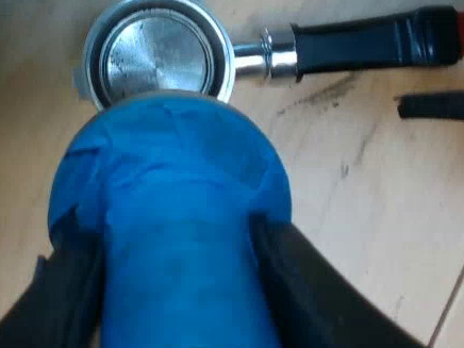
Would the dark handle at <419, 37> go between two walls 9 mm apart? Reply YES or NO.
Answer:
NO
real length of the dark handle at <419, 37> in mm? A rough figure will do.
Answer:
66 mm
